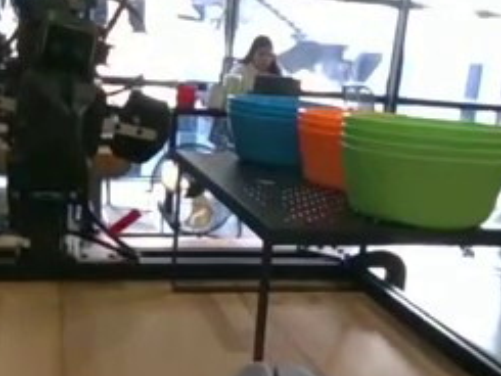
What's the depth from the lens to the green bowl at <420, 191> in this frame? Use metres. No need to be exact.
0.42 m
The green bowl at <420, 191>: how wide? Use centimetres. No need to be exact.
5 cm
